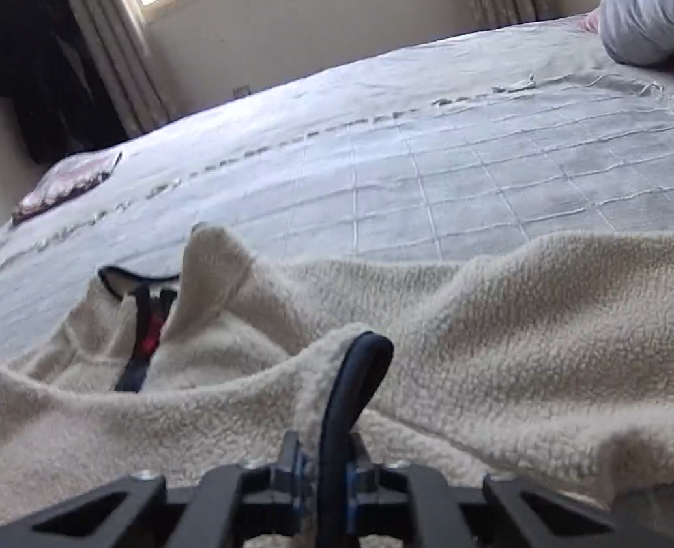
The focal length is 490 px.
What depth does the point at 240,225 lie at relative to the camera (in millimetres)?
530

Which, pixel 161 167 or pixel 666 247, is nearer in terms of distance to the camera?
pixel 666 247

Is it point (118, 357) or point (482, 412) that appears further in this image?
point (118, 357)

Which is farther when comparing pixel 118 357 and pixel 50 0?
pixel 50 0

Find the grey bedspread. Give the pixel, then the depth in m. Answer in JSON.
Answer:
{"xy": [443, 169], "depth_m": 0.502}

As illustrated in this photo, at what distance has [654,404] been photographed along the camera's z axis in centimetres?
19.7

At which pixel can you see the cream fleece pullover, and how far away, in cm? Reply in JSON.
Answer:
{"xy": [542, 352], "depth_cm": 23.7}

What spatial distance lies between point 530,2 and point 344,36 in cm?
88.6

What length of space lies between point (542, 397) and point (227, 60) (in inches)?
89.88

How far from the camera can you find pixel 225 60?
2126 millimetres

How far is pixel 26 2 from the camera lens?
5.323 ft

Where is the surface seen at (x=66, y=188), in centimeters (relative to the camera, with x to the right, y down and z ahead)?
(-66.8, -23.1, 105.8)

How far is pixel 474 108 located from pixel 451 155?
0.538ft

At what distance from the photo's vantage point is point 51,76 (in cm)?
178.5

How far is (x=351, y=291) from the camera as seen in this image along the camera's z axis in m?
0.326

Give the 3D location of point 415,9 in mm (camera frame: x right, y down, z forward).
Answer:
(368, -1240, 1992)

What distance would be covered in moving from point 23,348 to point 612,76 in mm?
857

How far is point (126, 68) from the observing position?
1966 millimetres

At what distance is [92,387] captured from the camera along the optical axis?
33.9cm
